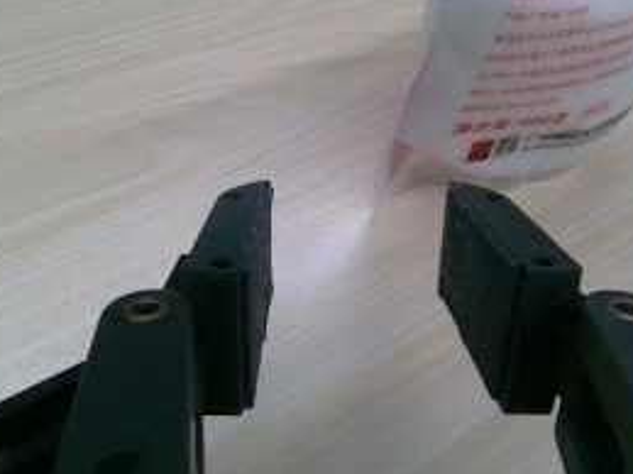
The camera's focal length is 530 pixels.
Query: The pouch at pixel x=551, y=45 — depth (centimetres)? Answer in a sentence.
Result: The pouch at pixel x=551, y=45 appears at a camera distance of 13.1 centimetres.
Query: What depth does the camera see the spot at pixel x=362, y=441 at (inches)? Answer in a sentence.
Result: From the viewpoint of this photo, the spot at pixel x=362, y=441 is 5.5 inches away.
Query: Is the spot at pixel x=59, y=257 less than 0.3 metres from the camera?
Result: Yep.
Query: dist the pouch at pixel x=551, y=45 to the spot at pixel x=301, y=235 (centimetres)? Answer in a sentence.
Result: The real-world distance between the pouch at pixel x=551, y=45 and the spot at pixel x=301, y=235 is approximately 9.0 centimetres.
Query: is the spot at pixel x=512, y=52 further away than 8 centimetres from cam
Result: Yep.
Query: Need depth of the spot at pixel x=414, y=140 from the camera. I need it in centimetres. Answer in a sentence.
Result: The camera is separated from the spot at pixel x=414, y=140 by 15.8 centimetres.
